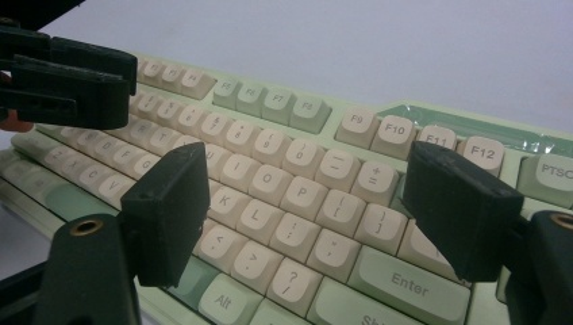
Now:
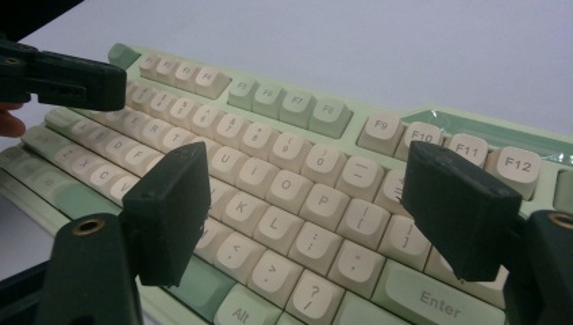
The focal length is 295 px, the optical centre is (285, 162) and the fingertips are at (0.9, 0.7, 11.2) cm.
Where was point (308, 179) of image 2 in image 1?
[288, 172]
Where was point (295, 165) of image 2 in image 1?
[276, 160]
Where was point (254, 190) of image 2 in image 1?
[238, 184]
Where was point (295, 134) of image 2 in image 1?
[276, 130]
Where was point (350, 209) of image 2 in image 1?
[328, 199]
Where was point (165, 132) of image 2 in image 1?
[152, 131]
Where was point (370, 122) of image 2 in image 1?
[347, 117]
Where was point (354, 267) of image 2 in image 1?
[330, 253]
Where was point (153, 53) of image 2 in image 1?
[140, 57]
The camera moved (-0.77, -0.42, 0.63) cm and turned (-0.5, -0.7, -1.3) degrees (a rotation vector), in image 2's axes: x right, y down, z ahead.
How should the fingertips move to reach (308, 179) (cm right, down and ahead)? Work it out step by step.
Match in image 1: (288, 172)
Lens distortion: small
Corrected for the turn = (288, 172) rotated by (0.5, 0.7, 1.3) degrees = (291, 170)
Shift in x = 291 - 308 = -17 px
Pixels from centre = 291 - 285 = 6 px
Depth = (focal length · move right - pixels from centre · move ahead) / shift = (295 · (-0.77) - 6 · 0.63) / (-17) = (-227.15 - 3.78) / (-17) = -230.93 / (-17) = 13.6 cm
Right of the camera = (x - centre x) · depth / focal length = (308 - 285) · 13.6 / 295 = 1.1 cm
Down from the camera = (y - centre y) · depth / focal length = (179 - 162) · 13.6 / 295 = 0.8 cm
From the fingertips = (right, down, depth) - fingertips = (1.1, 0.8, 13.6) - (0.9, 0.7, 11.2) = (0.2, 0.1, 2.4) cm
Between the fingers? no
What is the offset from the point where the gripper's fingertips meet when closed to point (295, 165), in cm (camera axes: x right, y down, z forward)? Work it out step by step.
Match in image 1: (276, 160)
Lens distortion: small
Corrected for the turn = (276, 160) rotated by (0.5, 0.7, 1.3) degrees = (280, 157)
Shift in x = 280 - 295 = -15 px
Pixels from centre = 280 - 285 = -5 px
Depth = (focal length · move right - pixels from centre · move ahead) / shift = (295 · (-0.77) - (-5) · 0.63) / (-15) = (-227.15 - (-3.15)) / (-15) = -224 / (-15) = 14.9 cm
Right of the camera = (x - centre x) · depth / focal length = (295 - 285) · 14.9 / 295 = 0.5 cm
Down from the camera = (y - centre y) · depth / focal length = (165 - 162) · 14.9 / 295 = 0.2 cm
From the fingertips = (right, down, depth) - fingertips = (0.5, 0.2, 14.9) - (0.9, 0.7, 11.2) = (-0.4, -0.5, 3.7) cm
Between the fingers? no
